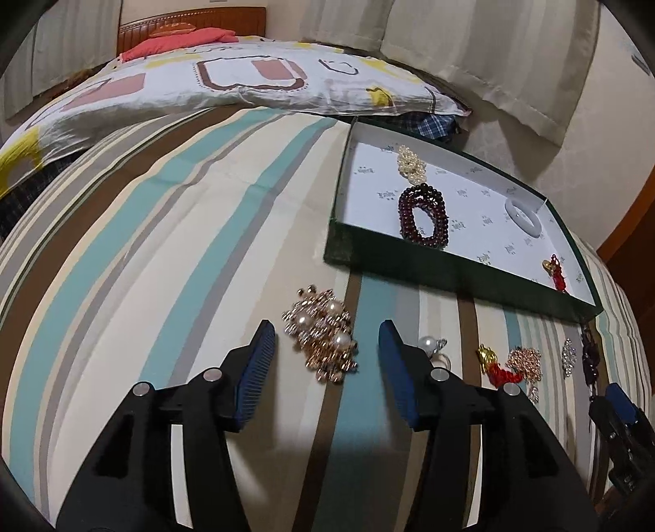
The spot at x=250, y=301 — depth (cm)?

13.4 centimeters

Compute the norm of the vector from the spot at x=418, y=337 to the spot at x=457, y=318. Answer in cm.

3.8 centimeters

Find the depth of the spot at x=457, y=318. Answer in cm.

15.4 centimeters

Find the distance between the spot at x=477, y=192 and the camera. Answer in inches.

11.0 inches

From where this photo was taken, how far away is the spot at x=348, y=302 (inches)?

5.8 inches

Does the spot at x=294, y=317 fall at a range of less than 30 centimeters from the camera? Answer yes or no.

yes

